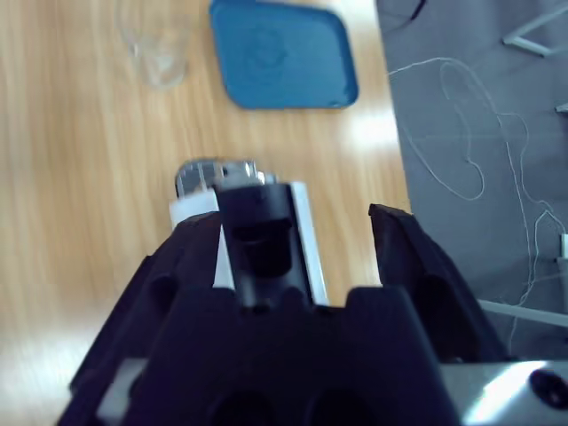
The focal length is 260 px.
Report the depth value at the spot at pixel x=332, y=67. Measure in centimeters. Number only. 45
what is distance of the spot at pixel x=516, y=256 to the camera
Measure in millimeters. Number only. 1876
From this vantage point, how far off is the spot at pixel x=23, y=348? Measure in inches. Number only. 11
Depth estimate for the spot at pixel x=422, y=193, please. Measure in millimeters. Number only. 1553
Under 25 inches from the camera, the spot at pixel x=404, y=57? no
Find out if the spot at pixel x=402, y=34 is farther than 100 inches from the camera no
